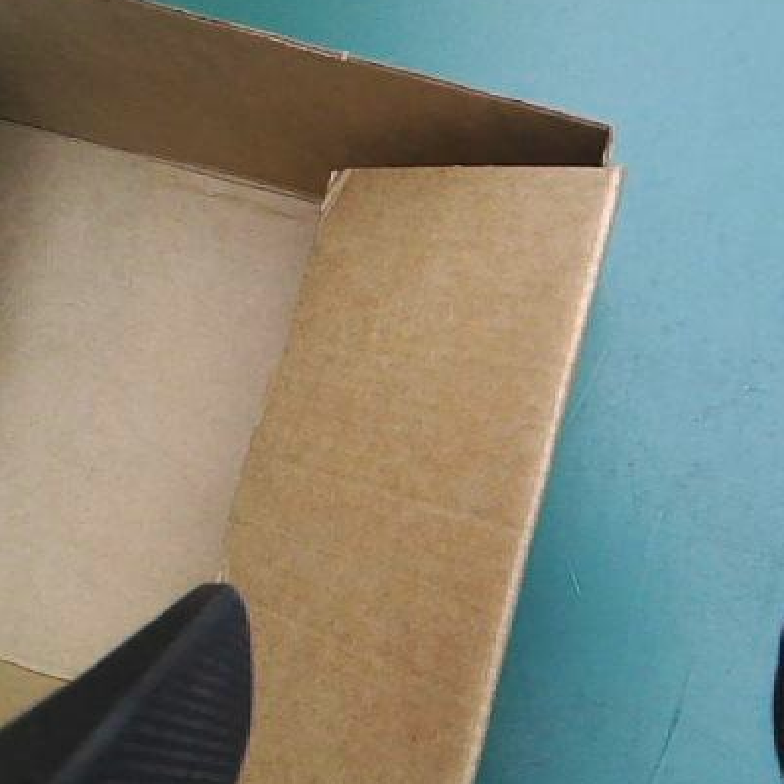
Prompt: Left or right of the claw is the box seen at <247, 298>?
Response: left

